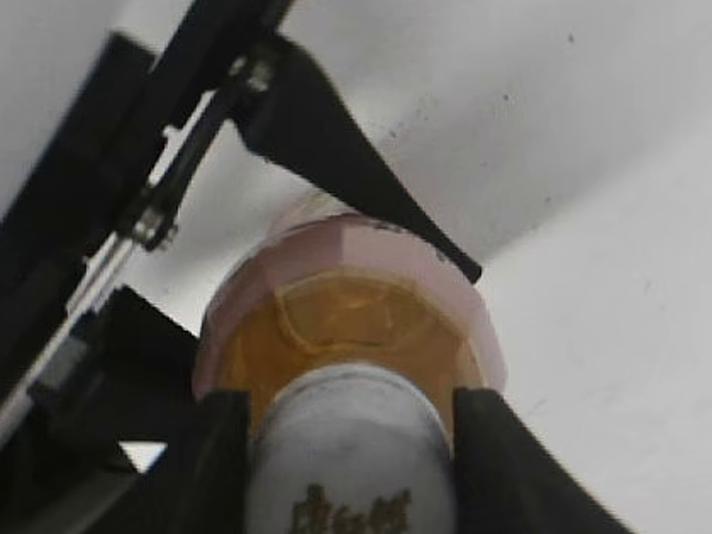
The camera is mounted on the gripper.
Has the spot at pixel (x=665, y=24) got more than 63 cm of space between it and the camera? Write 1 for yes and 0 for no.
0
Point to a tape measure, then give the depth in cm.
not in this picture
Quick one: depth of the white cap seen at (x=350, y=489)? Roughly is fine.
10 cm
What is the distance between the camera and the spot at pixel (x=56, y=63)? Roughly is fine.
10 cm
